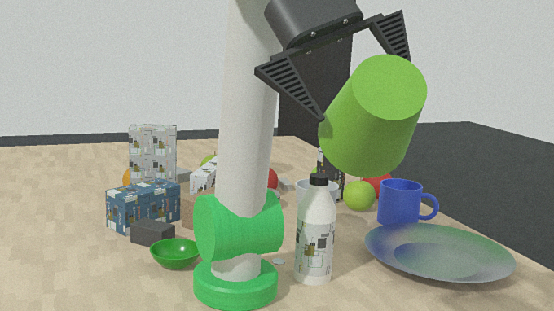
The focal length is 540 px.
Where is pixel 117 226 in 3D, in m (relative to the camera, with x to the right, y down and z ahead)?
(-0.298, 0.134, 0.993)

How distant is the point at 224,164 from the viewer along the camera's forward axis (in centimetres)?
71.8

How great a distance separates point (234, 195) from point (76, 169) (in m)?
0.805

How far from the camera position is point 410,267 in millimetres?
914

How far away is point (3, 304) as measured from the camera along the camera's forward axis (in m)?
0.730

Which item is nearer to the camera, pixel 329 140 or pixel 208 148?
pixel 329 140

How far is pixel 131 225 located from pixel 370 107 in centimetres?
63.8

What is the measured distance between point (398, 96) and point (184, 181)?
95.7cm

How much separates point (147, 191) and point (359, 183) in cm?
45.5

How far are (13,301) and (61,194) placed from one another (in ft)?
1.574

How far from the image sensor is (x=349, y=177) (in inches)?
56.91

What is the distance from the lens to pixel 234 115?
27.06 inches

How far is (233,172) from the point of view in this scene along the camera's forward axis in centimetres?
71.3

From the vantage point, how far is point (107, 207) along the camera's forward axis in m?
1.005

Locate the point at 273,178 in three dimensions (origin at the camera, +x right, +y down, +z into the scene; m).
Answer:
(-0.008, 0.053, 1.223)

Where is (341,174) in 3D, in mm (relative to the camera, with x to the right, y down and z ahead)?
(145, 43, 1217)

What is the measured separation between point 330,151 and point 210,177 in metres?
0.647

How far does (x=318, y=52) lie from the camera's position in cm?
228.2

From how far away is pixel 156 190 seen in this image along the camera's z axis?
3.329 ft
